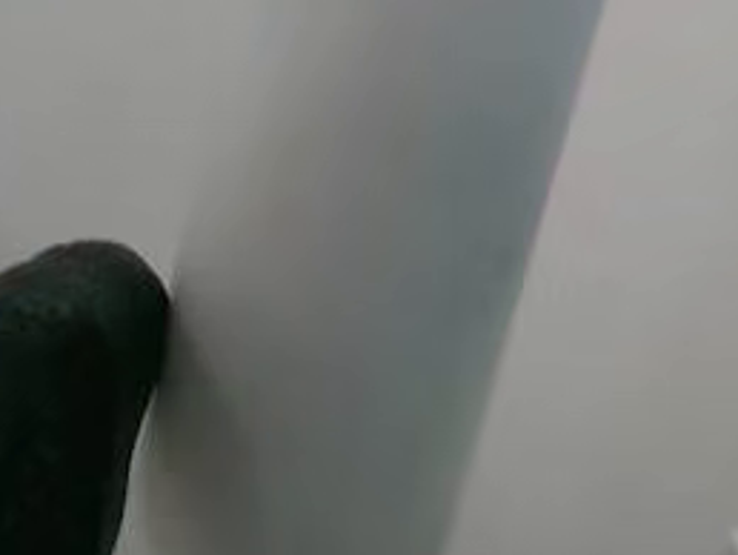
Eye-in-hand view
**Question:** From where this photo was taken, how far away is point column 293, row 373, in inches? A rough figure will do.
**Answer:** approx. 4 inches

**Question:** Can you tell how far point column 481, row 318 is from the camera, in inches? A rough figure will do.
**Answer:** approx. 4 inches

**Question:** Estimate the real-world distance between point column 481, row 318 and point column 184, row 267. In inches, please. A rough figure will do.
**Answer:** approx. 1 inch

